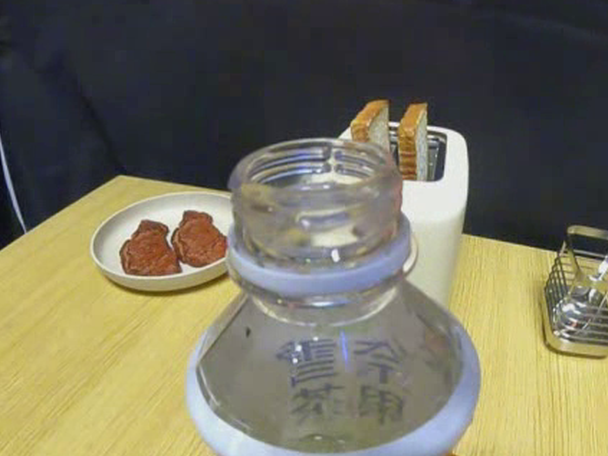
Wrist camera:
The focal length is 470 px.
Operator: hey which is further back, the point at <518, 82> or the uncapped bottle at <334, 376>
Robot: the point at <518, 82>
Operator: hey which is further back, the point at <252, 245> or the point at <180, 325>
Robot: the point at <180, 325>
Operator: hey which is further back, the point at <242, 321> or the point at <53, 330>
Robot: the point at <53, 330>
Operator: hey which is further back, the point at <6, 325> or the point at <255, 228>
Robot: the point at <6, 325>
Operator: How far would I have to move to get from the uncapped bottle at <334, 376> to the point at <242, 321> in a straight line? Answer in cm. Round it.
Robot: about 2 cm
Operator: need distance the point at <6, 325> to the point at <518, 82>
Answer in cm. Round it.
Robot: about 63 cm
